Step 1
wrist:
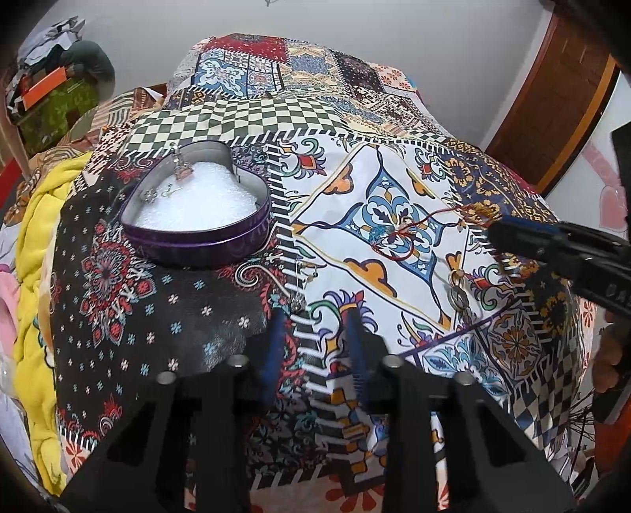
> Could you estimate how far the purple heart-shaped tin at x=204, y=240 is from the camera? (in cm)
approximately 12.4 cm
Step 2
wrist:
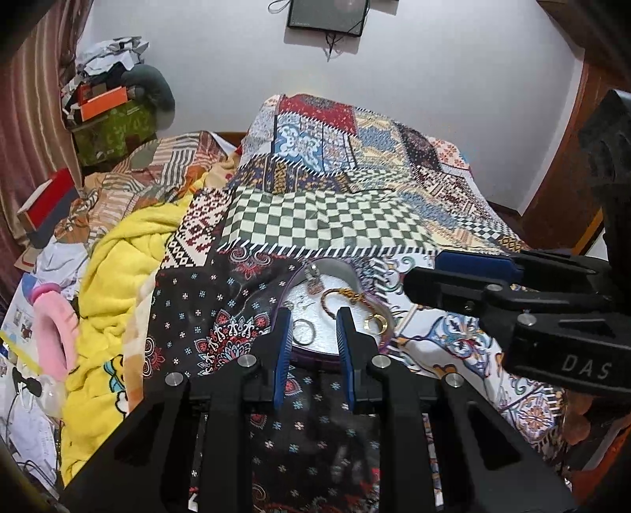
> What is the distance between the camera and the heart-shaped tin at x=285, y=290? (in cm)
approximately 19.4 cm
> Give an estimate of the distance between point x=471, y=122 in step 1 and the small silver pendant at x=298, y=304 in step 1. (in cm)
approximately 229.6 cm
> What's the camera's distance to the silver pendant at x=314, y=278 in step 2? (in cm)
approximately 21.6 cm
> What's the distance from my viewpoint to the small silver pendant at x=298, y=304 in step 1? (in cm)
approximately 14.0 cm
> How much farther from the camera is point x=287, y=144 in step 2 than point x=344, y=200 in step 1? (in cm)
29.6 cm
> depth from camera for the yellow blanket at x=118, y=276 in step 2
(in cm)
approximately 24.8 cm
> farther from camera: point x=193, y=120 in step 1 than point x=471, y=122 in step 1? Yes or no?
no
